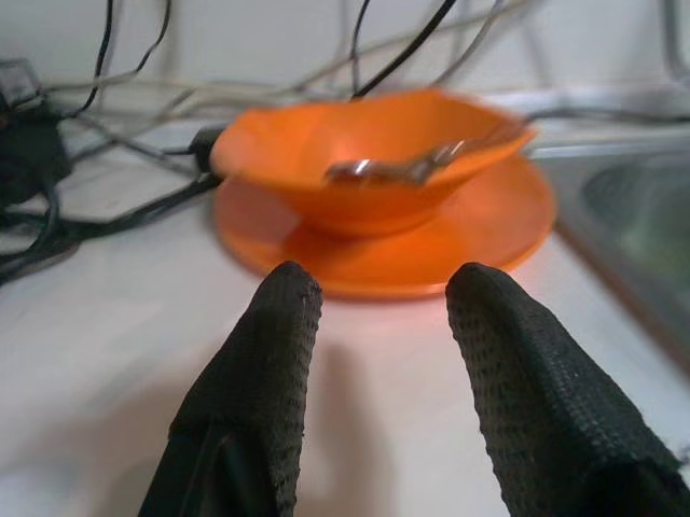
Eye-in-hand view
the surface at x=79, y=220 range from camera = 0.309 meters
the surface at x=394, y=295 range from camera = 0.210 meters
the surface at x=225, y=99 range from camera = 0.429 meters
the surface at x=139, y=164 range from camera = 0.429 meters
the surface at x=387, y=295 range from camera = 0.211 meters
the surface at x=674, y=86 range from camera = 0.437 meters
